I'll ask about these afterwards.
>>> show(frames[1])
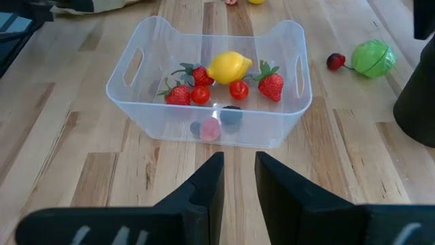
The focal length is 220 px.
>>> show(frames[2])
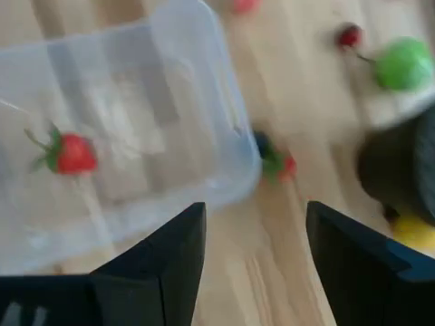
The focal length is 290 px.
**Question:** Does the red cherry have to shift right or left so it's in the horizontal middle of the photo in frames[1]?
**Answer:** left

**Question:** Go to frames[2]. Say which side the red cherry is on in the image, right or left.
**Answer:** right

